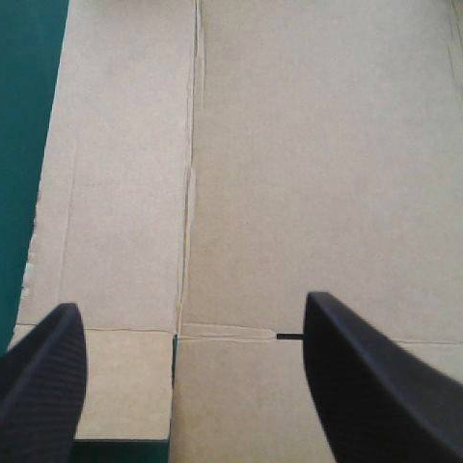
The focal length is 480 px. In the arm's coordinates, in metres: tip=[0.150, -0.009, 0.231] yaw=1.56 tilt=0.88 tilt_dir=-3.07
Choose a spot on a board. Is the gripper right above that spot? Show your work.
Board: at (316, 174)
Where the gripper would land: (222, 412)
Gap right in the image ≈ 0.073 m
Gap up in the image ≈ 0.147 m
Image right, in the arm's axes = (cos(yaw), sin(yaw)) = (cos(1.56), sin(1.56)) = (0.011, 1.000)
Image up, in the arm's axes = (-sin(yaw), cos(yaw)) = (-1.000, 0.011)
Move = gap right · image right + gap up · image up = 0.073 · (0.011, 1.000) + 0.147 · (-1.000, 0.011) = (-0.146, 0.075) m
Target = tip + move = (0.150, -0.009) + (-0.146, 0.075) = (0.004, 0.066) m
Length of the move = √((-0.146)² + 0.075²) = 0.164 m
Lined up (within 0.02 m)? 0.164 ≥ 0.02, so no
